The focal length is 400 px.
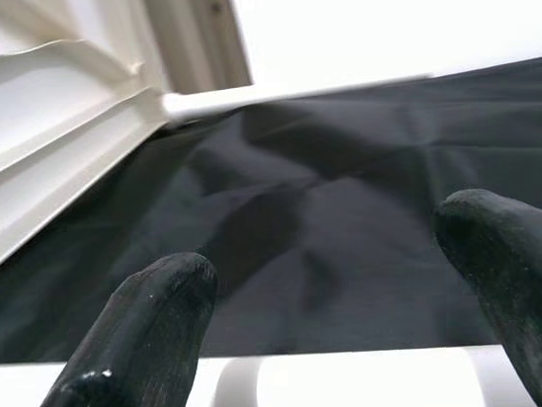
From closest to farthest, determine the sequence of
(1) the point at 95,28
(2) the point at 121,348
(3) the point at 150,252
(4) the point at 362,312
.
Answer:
1. (2) the point at 121,348
2. (4) the point at 362,312
3. (3) the point at 150,252
4. (1) the point at 95,28

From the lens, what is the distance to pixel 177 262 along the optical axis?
0.290 ft

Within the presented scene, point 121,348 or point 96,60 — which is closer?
point 121,348

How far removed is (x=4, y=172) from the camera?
32.3 centimetres

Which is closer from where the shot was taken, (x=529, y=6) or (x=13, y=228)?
(x=13, y=228)

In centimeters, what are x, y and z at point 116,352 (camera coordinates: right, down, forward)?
(-2.4, 2.3, 6.1)

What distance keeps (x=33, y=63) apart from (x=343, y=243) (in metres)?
0.308

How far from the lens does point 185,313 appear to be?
82mm

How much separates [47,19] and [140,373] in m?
0.405

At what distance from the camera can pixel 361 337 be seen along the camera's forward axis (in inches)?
7.14

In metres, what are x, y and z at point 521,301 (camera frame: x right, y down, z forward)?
(0.044, 0.017, 0.068)

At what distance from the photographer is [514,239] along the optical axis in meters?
0.069

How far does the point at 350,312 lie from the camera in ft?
0.655

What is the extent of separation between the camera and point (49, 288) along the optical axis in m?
0.261

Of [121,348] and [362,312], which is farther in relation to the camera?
[362,312]

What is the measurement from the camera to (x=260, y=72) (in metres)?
0.610

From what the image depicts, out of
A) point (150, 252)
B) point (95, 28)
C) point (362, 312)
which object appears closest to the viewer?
point (362, 312)

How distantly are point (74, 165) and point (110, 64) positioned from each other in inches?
5.53

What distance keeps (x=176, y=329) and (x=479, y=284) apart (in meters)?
0.064

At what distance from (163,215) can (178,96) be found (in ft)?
0.768

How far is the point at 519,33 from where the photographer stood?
51.5cm

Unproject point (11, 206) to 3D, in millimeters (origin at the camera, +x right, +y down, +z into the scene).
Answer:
(-208, 3, 329)

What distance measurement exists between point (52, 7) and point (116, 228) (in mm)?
218
